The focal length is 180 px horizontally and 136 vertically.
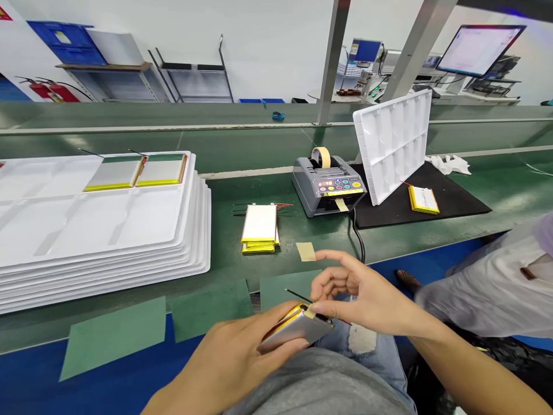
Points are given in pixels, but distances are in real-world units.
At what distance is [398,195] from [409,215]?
92 mm

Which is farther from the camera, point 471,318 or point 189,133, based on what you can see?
point 189,133

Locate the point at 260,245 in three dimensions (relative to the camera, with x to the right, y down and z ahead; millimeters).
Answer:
(-30, 100, 371)

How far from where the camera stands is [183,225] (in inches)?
12.01

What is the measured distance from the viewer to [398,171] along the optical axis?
1.618 ft

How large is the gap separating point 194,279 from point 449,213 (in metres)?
0.66

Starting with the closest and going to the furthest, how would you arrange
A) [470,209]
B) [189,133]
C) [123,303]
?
[123,303] → [470,209] → [189,133]

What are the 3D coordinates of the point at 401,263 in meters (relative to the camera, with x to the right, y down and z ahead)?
(0.903, 0.537, 1.177)

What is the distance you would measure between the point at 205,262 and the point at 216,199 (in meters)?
0.21

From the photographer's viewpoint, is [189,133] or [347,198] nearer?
[347,198]

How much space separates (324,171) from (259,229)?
0.705 ft

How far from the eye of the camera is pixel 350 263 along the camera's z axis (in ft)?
0.64

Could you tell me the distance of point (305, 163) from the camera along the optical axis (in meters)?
0.41

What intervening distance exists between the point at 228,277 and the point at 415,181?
64.6 centimetres

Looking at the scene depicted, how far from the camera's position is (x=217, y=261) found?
382 millimetres

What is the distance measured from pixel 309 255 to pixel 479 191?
0.73 m

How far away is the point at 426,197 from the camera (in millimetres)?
456

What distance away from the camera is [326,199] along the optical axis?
1.153 ft

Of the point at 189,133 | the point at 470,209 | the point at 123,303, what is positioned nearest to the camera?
the point at 123,303

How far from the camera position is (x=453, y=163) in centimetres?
61.2

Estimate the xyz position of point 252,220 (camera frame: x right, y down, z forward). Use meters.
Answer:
(-0.048, 0.036, 0.387)

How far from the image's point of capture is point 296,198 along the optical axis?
500mm
